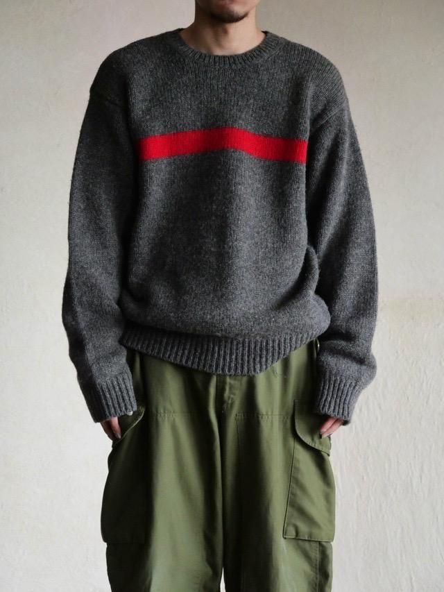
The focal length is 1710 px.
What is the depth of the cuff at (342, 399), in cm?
336.0
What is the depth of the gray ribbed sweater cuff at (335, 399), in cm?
336.0
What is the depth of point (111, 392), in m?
3.19
